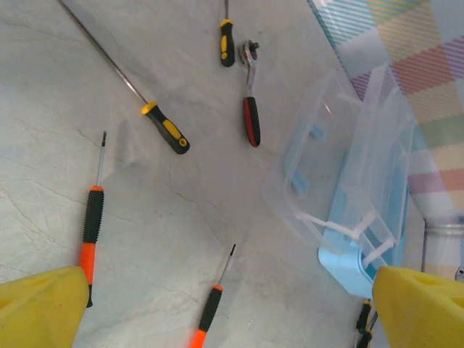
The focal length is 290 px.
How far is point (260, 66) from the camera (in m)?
0.417
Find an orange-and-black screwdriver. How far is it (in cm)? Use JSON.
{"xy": [213, 300], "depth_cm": 30.0}
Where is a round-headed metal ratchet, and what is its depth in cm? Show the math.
Position in the image: (247, 50)
Endpoints: (248, 40), (249, 142)
Size in the image = √((249 - 248)² + (142 - 40)²) = 102 px
Actual size ≈ 14.0 cm
Distance = focal length × actual size / size in the image = 290 × 14.0 / 102 = 39.8 cm
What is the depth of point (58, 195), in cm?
22.3
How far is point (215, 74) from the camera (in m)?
0.353
